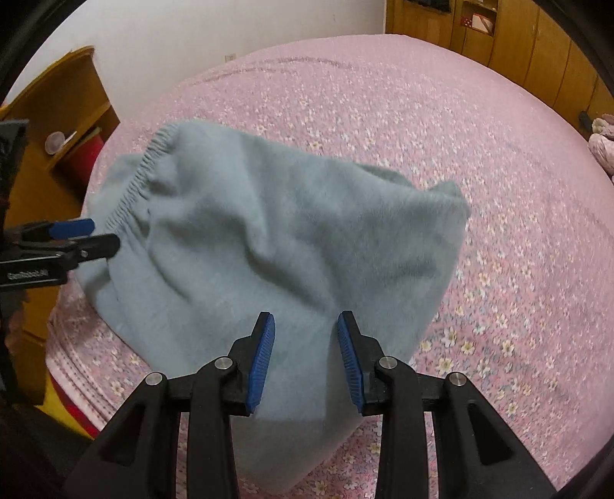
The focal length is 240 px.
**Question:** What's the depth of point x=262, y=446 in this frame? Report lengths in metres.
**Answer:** about 0.090 metres

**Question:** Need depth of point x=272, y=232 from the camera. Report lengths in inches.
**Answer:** about 5.2 inches

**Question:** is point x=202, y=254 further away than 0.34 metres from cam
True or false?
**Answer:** false

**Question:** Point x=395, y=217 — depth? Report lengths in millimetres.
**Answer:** about 123 millimetres

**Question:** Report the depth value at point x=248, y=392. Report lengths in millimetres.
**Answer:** about 65 millimetres

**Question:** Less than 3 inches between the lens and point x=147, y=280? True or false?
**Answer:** false

